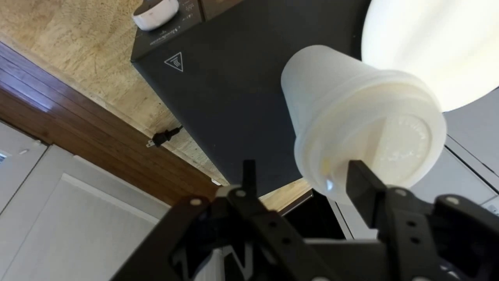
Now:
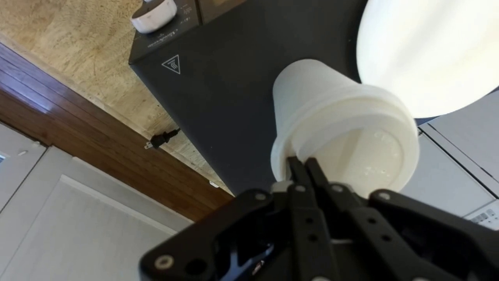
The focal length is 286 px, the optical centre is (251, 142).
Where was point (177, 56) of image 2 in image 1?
[179, 53]
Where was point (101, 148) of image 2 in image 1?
[102, 146]
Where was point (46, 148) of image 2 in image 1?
[47, 147]
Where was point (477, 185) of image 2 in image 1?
[479, 181]
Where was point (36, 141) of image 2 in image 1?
[37, 140]
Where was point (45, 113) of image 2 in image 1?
[46, 112]
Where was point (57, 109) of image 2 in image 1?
[58, 108]
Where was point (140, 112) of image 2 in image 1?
[142, 111]
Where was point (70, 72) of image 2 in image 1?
[70, 71]
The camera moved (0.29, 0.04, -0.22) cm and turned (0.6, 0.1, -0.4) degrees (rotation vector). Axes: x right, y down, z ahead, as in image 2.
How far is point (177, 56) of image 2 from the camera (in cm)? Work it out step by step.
Match in image 1: (179, 53)
Lens distortion: small
Without the rotation = (179, 53) rotated by (-0.6, -0.1, 0.4) degrees = (179, 56)
Disparity in x = 179 − 177 = 2 px, too small to triangulate
Depth by eye ≈ 23.2 cm
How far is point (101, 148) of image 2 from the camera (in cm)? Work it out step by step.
Match in image 1: (102, 146)
Lens distortion: small
Without the rotation = (102, 146) rotated by (-0.6, -0.1, 0.4) degrees = (101, 148)
Disparity in x = 101 − 101 = 0 px, too small to triangulate
Depth by eye ≈ 149.3 cm
